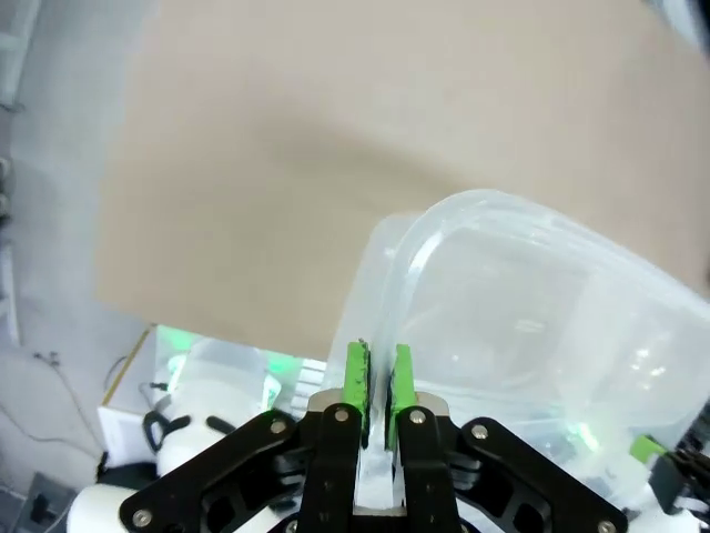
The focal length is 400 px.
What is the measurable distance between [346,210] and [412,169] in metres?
0.080

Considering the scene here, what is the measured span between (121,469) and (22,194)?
1.077 meters

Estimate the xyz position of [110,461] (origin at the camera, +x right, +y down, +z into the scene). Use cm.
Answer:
(-79.5, 61.3, 103.7)

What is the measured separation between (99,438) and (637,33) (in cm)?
236.5

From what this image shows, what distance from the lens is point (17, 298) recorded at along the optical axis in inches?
51.25

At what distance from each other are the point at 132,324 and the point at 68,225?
46.4cm

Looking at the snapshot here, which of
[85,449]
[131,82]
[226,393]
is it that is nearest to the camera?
[131,82]

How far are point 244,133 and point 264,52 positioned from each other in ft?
0.273

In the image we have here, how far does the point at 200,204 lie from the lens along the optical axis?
15.45 inches

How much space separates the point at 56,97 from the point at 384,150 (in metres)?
1.360

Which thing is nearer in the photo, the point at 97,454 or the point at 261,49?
the point at 261,49

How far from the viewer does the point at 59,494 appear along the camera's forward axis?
1.727m

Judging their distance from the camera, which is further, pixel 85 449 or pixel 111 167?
pixel 85 449

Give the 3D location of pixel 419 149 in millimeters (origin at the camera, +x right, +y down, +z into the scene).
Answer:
(66, -125, 394)

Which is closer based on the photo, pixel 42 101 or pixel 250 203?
pixel 250 203

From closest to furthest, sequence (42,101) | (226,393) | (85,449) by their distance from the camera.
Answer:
(226,393) < (42,101) < (85,449)

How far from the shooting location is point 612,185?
0.427 m

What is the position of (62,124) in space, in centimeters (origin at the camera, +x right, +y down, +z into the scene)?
(-103.1, -52.0, 108.7)

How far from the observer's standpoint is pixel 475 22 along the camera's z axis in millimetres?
346

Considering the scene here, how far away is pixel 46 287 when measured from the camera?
130.5 centimetres

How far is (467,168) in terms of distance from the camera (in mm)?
405

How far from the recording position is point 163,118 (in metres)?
0.355

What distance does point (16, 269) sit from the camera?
1254mm
